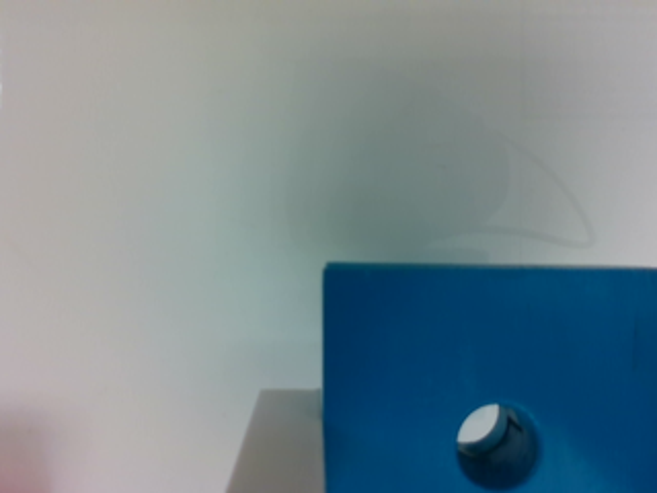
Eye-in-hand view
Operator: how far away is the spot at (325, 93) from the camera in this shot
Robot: 19.9cm.
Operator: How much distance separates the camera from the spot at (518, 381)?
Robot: 10.2cm.
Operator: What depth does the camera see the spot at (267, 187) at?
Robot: 20.0cm.
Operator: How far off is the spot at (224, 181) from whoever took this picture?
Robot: 20.0cm.
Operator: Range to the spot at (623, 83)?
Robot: 20.0cm.
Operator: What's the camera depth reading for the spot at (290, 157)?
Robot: 20.0cm.
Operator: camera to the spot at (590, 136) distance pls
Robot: 20.1cm.
